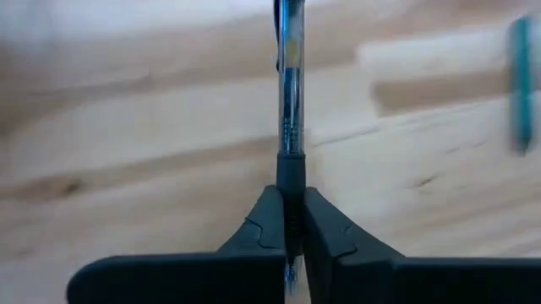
Comparing the surface at (x=395, y=38) with the surface at (x=301, y=233), the nearer to the camera is the surface at (x=301, y=233).
The surface at (x=461, y=218) appears at a camera distance of 4.9 inches.
Measured in 3D, the distance from the surface at (x=495, y=44) to the surface at (x=461, y=218) is 4.1 inches.
